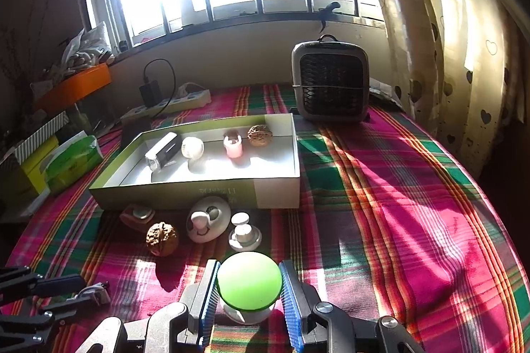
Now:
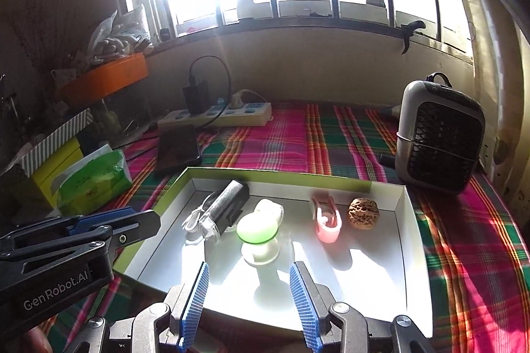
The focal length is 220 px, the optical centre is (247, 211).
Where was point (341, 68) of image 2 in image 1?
[268, 54]
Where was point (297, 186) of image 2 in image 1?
[214, 130]
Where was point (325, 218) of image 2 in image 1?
[230, 141]
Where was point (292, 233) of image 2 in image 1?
[211, 157]
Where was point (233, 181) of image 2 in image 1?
[170, 132]
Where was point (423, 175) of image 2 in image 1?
[319, 110]
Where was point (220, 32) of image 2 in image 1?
[167, 39]
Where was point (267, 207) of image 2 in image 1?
[191, 141]
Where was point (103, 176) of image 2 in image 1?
[81, 154]
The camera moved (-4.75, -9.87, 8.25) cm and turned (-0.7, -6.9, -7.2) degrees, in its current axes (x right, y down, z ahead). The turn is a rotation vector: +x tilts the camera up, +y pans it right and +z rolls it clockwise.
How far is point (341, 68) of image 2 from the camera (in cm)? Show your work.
Match in image 1: (268, 54)
Lens distortion: too large to triangulate
Depth by eye ≈ 39.6 cm
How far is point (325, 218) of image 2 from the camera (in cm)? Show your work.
Match in image 1: (230, 141)
Lens distortion: small
Without the rotation = (230, 141) rotated by (0.7, 6.9, 7.2) degrees = (266, 138)
Disparity in y = 138 - 218 = -80 px
Pixels from centre = 138 - 211 = -73 px
Depth = (focal length × move down - pixels from centre × move ahead) / disparity = (220 × (-9.87) - (-73) × 8.25) / (-80) = (-2171.4 - (-602.25)) / (-80) = -1569.15 / (-80) = 19.6 cm
